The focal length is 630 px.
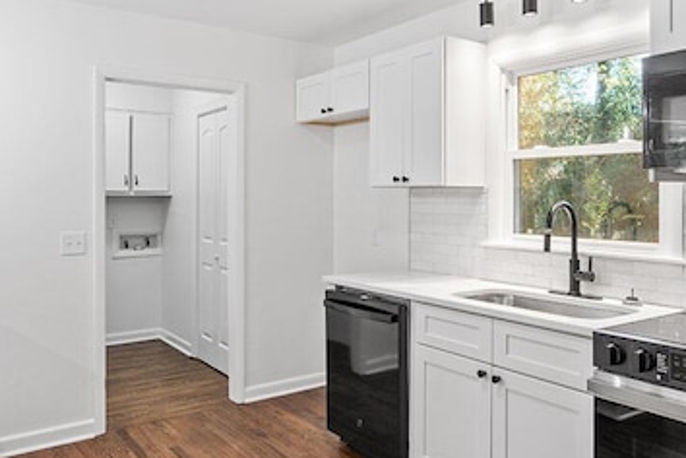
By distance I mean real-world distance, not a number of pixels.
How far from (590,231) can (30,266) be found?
2.96 meters

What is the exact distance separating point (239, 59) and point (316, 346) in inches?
82.6

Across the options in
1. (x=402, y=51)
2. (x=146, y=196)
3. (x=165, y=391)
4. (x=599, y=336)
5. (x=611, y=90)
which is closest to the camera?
(x=599, y=336)

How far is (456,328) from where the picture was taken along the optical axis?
2.75 meters

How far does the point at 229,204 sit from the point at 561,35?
93.9 inches

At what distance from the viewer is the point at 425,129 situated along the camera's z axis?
331 cm

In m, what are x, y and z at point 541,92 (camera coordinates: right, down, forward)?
(1.03, -0.71, 3.21)

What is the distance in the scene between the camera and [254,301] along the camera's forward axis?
4294 mm

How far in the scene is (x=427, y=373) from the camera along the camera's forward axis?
9.59 ft

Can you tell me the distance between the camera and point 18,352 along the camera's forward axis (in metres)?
3.48

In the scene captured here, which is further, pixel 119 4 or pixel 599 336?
pixel 119 4

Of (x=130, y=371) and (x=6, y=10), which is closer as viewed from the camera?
(x=6, y=10)

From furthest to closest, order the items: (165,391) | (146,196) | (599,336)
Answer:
1. (146,196)
2. (165,391)
3. (599,336)

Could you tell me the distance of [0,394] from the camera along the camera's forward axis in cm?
343

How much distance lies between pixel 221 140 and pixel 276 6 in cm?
152

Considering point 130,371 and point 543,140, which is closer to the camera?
point 543,140

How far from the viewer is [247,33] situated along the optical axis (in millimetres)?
4206

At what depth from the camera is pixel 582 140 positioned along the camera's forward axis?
3.03 meters

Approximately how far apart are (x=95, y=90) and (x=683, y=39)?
301cm

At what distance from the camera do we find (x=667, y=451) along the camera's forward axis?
1892 mm

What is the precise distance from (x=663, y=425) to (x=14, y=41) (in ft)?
11.5

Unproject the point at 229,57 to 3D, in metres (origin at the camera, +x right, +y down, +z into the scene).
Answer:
(-0.74, -1.13, 4.14)

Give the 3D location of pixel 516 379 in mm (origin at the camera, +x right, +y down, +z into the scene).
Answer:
(684, 589, 2459)
